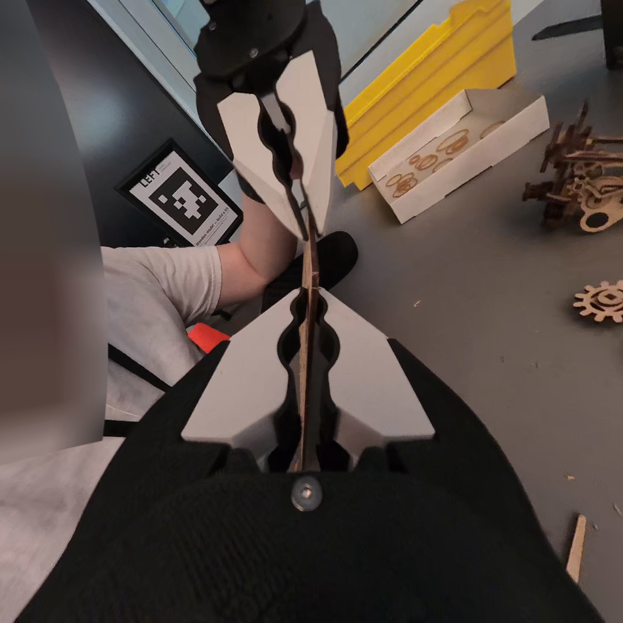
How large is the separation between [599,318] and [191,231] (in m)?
0.924

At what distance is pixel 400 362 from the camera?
0.086 m

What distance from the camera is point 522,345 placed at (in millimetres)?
170

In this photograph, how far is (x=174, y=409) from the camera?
7.1 cm

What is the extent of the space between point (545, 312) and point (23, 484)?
40.3 cm

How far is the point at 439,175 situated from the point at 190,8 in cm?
301.7

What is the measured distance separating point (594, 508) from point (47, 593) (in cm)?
18.5

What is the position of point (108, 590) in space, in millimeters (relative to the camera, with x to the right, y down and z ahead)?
(-31, 42, 39)

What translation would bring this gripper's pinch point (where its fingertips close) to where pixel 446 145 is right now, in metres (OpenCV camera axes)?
(0.203, -0.235, 0.238)

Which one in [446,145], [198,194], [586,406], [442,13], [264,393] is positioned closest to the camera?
[264,393]

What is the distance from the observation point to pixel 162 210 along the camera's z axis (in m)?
0.787

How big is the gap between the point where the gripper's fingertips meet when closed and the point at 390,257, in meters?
0.199

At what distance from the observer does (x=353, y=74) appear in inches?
87.36

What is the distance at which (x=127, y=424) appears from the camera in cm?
26.6

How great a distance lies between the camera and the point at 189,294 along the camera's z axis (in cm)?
40.3

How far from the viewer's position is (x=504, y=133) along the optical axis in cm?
27.5

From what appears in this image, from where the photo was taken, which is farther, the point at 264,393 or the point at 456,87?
the point at 456,87

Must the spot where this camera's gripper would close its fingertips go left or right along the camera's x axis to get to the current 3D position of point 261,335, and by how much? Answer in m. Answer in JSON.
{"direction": "left", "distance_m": 0.017}

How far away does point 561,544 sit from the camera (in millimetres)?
114

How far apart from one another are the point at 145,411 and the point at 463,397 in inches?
12.15

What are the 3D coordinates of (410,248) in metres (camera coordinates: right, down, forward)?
(0.115, -0.073, 0.305)

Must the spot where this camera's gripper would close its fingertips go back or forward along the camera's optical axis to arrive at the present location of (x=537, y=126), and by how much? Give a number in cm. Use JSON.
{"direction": "forward", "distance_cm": 11.8}

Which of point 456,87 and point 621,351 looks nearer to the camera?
point 621,351

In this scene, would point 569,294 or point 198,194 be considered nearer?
point 569,294

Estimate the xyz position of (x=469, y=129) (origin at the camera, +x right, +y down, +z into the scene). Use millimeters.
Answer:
(226, -260, 375)

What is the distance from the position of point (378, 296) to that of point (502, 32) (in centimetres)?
40.4

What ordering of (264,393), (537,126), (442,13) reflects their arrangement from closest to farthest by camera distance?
(264,393) < (537,126) < (442,13)
